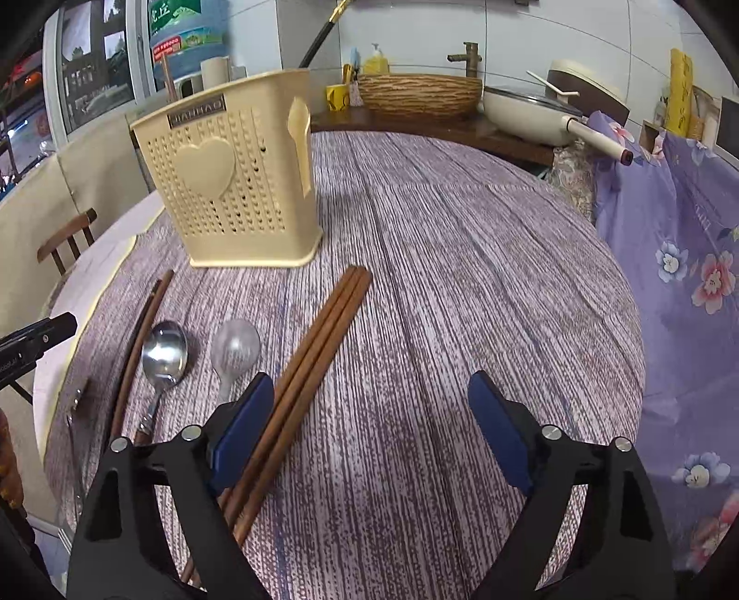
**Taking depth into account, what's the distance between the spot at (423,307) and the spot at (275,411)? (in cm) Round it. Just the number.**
12

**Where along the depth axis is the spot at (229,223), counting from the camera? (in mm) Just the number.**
205

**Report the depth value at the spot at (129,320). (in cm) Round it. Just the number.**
19

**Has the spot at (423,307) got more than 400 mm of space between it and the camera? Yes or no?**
no

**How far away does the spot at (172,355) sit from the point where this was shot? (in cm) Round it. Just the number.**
15

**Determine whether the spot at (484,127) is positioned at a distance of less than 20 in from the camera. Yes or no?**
no

